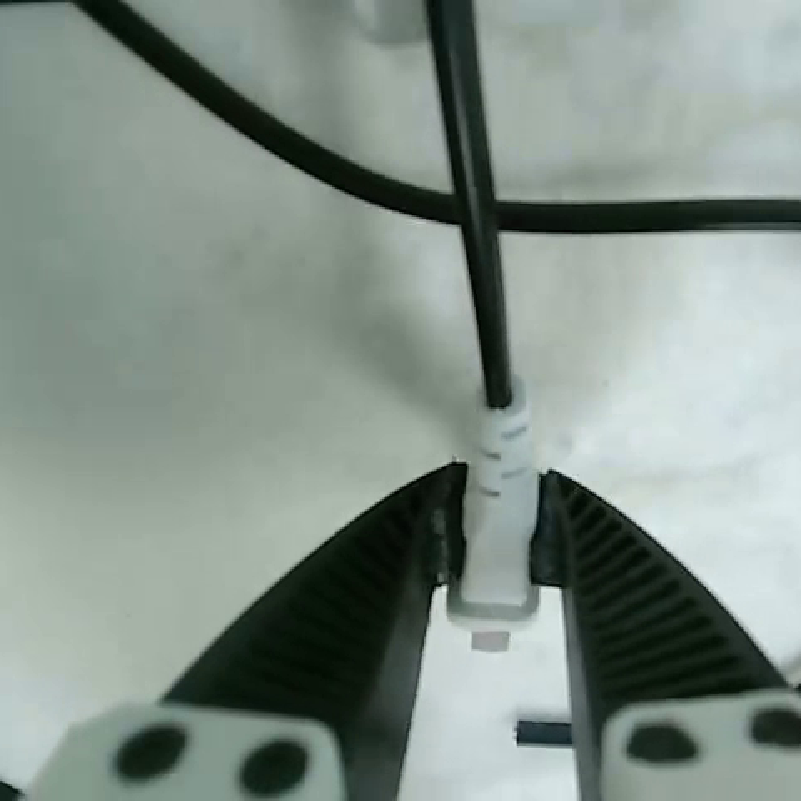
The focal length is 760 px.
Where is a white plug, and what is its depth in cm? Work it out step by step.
Position in the image: (494, 596)
Edges: (463, 514), (536, 514)
Size in pixels = 536 - 463 = 73 px
Actual size ≈ 1.1 cm
Distance from the camera = focal length * actual size / size in pixels = 760 * 1.1 / 73 = 11.5 cm
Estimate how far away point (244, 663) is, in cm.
8.5
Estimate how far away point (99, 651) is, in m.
0.160
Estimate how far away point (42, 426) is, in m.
0.132
